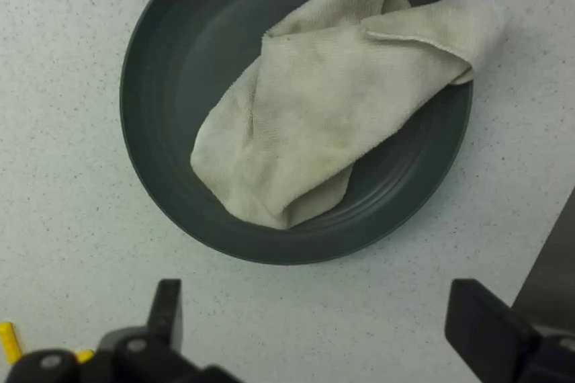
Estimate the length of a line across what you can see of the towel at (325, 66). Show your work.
True size ≈ 11.5 cm
Edge pixels: (282, 19), (389, 136)
Size in the image = √((389 - 282)² + (136 - 19)²) = 159 px
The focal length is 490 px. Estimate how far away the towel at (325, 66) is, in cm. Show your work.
Depth = focal length × true size / size in the image = 490 × 11.5 / 159 = 35.4 cm
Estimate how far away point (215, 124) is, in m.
0.398
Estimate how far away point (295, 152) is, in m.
0.397
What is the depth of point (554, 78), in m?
0.362
